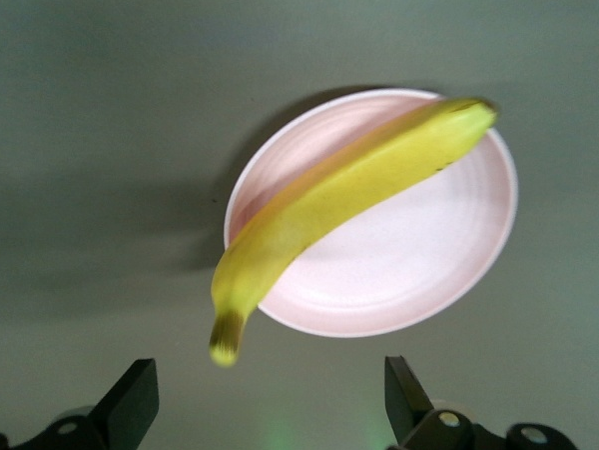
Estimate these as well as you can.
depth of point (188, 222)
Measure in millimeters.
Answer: approx. 263 mm
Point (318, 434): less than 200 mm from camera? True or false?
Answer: false
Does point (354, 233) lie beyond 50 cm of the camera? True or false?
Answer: false
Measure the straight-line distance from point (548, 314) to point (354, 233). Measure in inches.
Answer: approx. 8.6 in
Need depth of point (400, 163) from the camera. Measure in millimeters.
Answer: approx. 203 mm
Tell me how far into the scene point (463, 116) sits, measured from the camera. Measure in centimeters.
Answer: approx. 19.0 cm
